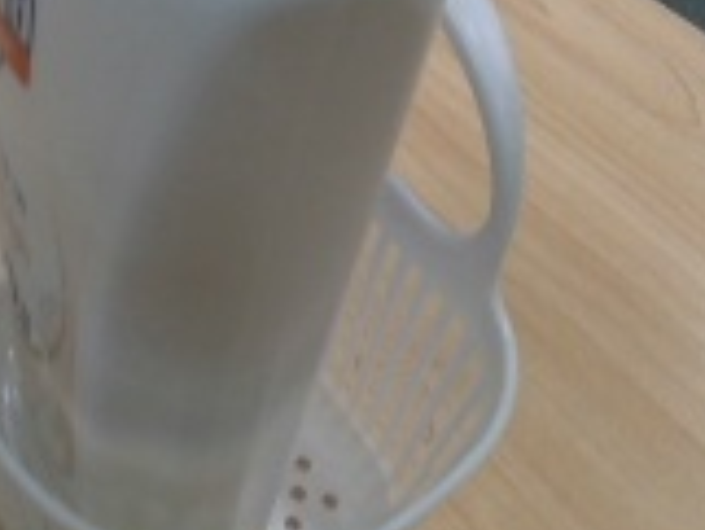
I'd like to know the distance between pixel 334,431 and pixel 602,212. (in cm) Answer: Estimated: 13.2 cm.
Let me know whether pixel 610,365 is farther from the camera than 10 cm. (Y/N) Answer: Y
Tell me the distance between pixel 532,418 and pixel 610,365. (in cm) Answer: I'd say 3.3 cm.
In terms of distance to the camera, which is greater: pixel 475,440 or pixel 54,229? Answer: That's pixel 475,440.
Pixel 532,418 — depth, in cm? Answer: Around 28.2 cm.
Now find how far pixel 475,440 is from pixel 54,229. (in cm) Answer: Best guess: 8.3 cm.
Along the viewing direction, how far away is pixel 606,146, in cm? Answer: I'd say 35.2 cm.
